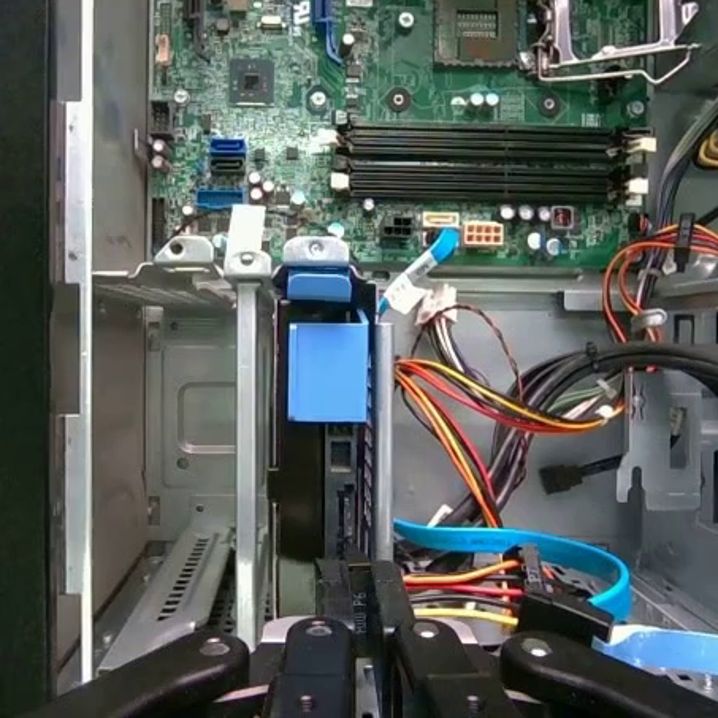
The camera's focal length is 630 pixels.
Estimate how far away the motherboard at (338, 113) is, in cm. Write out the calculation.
Real size ≈ 24.2 cm
Edge pixels: (151, 113), (645, 113)
Size in pixels = 645 - 151 = 494 px
Depth = focal length × real size / size in pixels = 630 × 24.2 / 494 = 30.9 cm
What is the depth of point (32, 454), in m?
0.147
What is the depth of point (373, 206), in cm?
29.8
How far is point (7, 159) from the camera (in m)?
0.146
